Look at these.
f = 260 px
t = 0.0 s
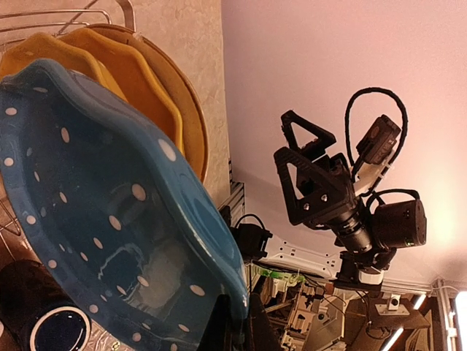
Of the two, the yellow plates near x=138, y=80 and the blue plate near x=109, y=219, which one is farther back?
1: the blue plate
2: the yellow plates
2
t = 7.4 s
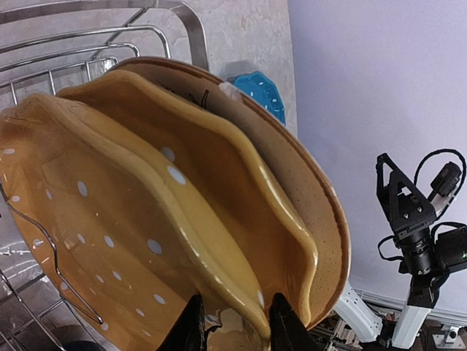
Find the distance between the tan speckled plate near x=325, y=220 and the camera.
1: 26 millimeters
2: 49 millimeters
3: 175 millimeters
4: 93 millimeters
4
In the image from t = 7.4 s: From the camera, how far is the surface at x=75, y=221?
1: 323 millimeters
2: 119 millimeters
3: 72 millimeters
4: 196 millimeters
2
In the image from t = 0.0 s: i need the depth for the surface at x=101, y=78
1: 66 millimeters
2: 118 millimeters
2
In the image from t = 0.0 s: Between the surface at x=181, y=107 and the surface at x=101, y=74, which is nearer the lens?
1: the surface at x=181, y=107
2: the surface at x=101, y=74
2
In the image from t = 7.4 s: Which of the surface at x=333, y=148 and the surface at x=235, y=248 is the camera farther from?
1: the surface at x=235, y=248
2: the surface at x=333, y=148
2
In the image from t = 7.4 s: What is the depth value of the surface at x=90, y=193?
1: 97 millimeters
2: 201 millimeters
1
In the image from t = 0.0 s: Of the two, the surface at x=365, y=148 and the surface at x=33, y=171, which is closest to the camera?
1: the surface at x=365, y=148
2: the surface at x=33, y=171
2
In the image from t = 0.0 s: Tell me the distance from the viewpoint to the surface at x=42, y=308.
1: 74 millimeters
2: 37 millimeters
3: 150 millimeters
3
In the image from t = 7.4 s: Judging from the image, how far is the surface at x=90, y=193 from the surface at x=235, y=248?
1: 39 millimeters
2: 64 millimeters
2
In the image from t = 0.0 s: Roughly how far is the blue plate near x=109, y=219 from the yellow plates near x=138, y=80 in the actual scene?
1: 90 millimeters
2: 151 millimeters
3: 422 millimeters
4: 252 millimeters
1
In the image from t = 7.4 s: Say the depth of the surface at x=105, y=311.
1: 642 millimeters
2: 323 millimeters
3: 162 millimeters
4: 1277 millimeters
3
